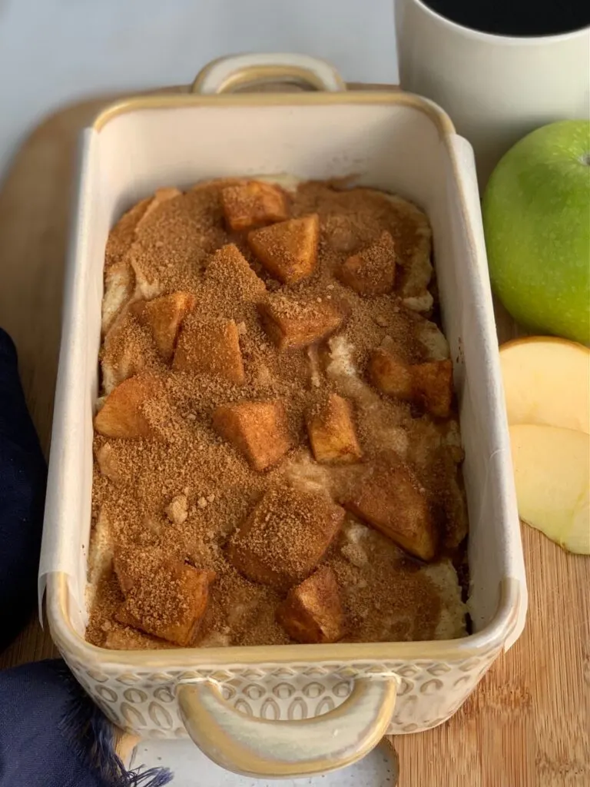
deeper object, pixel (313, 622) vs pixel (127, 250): pixel (127, 250)
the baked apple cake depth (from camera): 45 cm
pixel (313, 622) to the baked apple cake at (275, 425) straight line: 7 cm
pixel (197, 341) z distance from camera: 47 cm
